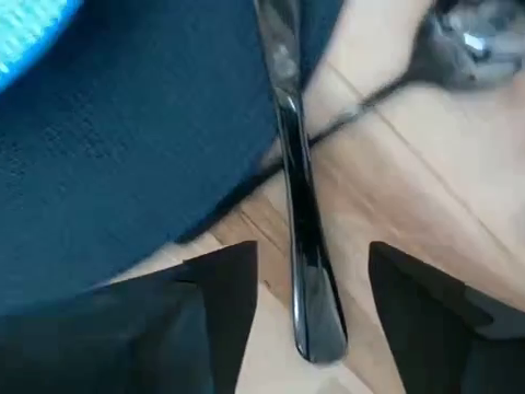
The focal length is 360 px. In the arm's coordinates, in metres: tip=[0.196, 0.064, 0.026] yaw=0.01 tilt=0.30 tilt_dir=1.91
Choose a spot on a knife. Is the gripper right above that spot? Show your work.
Knife: pixel (296, 220)
Where the gripper would land: (318, 238)
Error right in the image ≈ -0.009 m
Error up in the image ≈ 0.007 m
Image right, in the arm's axes = (cos(yaw), sin(yaw)) = (cos(0.01), sin(0.01)) = (1.000, 0.010)
Image up, in the arm's axes = (-sin(yaw), cos(yaw)) = (-0.010, 1.000)
Move = error right * image right + error up * image up = -0.009 * (1.000, 0.010) + 0.007 * (-0.010, 1.000) = (-0.009, 0.007) m
Goal = tip + move = (0.196, 0.064) + (-0.009, 0.007) = (0.187, 0.071) m
Distance to move = sqrt((-0.009)^2 + 0.007^2) = 0.011 m
Lined up (within 0.02 m)? 0.011 < 0.02, so yes
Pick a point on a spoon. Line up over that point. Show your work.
Spoon: pixel (482, 38)
Where the gripper would land: (318, 238)
Error right in the image ≈ 0.062 m
Error up in the image ≈ 0.077 m
Image right, in the arm's axes = (cos(yaw), sin(yaw)) = (cos(0.01), sin(0.01)) = (1.000, 0.010)
Image up, in the arm's axes = (-sin(yaw), cos(yaw)) = (-0.010, 1.000)
Move = error right * image right + error up * image up = 0.062 * (1.000, 0.010) + 0.077 * (-0.010, 1.000) = (0.061, 0.078) m
Goal = tip + move = (0.196, 0.064) + (0.061, 0.078) = (0.257, 0.142) m
Distance to move = sqrt(0.061^2 + 0.078^2) = 0.099 m
Lined up to begin with (within 0.02 m)? 0.099 >= 0.02, so no
